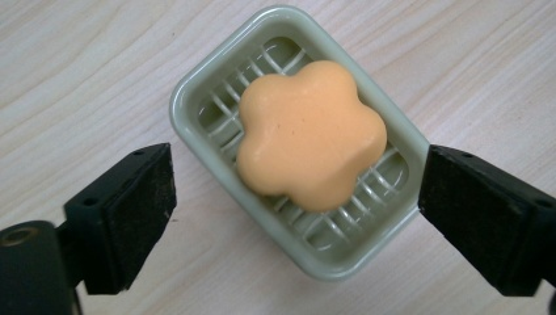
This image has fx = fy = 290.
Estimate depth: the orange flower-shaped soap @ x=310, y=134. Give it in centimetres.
12.0 centimetres
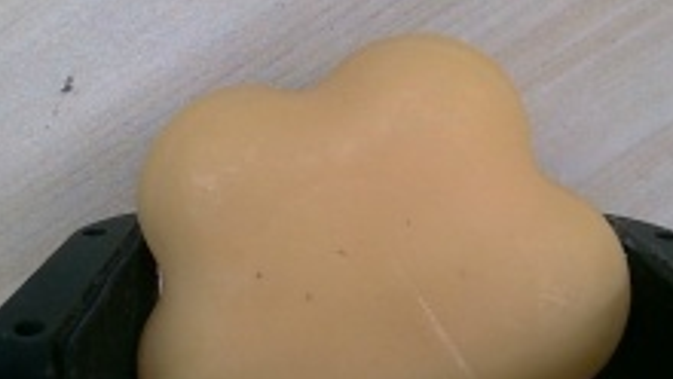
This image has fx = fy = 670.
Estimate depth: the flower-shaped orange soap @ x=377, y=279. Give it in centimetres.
7.7 centimetres
